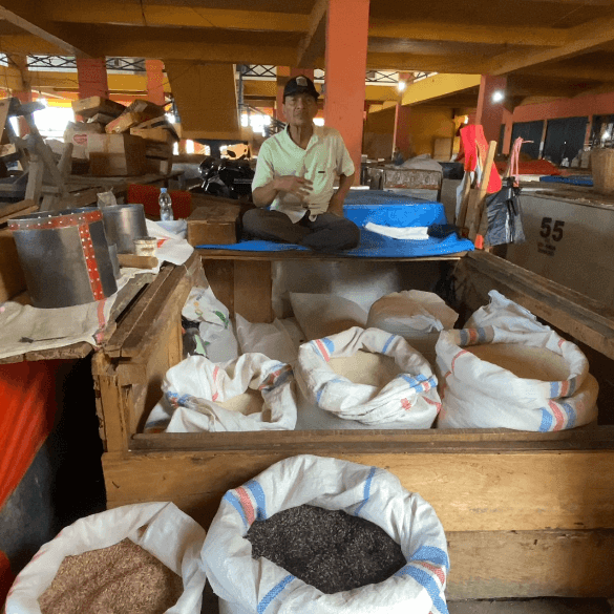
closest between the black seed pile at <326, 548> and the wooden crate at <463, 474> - the black seed pile
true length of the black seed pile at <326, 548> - 33.4cm
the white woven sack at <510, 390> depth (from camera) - 154.4cm
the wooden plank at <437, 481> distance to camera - 148.7cm
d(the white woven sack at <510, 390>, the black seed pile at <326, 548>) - 60.8cm
